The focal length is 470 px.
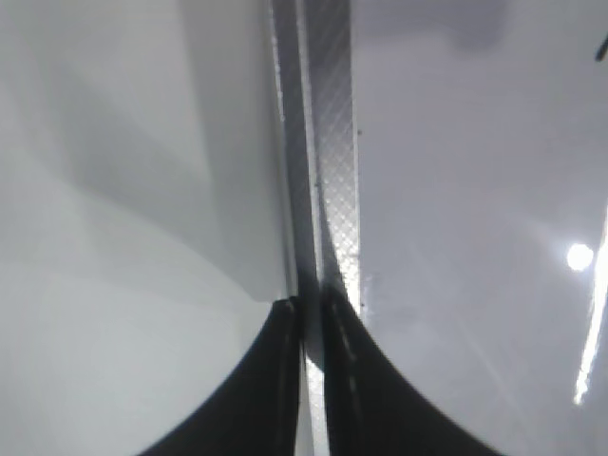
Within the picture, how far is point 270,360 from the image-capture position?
0.087 m

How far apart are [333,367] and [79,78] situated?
0.103 meters

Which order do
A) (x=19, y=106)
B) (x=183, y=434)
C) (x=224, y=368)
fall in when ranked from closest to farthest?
(x=183, y=434)
(x=19, y=106)
(x=224, y=368)

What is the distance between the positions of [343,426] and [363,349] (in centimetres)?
1.8

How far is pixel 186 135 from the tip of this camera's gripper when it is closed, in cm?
7.4

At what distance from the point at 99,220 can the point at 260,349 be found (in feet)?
0.275

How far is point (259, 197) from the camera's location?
15.5 centimetres

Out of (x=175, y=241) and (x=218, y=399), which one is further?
(x=175, y=241)

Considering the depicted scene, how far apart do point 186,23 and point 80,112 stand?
0.040m

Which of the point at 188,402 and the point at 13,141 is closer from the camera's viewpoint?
the point at 13,141

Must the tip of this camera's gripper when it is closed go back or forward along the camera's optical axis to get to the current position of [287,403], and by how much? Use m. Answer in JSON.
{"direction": "back", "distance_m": 0.046}

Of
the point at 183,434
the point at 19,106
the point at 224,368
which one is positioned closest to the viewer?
the point at 183,434

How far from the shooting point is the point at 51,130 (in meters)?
0.135

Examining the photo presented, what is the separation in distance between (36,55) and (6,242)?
6.0 centimetres

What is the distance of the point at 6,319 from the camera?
159mm

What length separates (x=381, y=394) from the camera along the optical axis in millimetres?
77

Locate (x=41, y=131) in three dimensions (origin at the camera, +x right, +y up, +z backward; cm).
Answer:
(-7.5, 2.3, -13.5)

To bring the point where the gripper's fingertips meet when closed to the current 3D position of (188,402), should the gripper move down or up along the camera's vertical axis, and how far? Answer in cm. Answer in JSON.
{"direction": "down", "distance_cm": 4.1}

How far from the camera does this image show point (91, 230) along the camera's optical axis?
0.492 ft

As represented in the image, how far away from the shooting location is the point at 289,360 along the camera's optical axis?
0.292ft

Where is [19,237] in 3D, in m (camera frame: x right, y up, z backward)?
(-0.089, -0.008, -0.147)

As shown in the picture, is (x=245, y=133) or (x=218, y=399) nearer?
(x=218, y=399)

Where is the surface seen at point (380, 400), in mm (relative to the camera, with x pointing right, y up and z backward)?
(12, -30, -75)

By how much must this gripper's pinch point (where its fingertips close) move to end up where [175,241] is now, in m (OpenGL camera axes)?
(-0.046, 0.026, -0.037)

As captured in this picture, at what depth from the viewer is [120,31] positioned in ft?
0.417

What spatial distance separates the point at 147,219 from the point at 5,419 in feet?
0.334

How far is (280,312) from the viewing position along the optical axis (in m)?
0.107
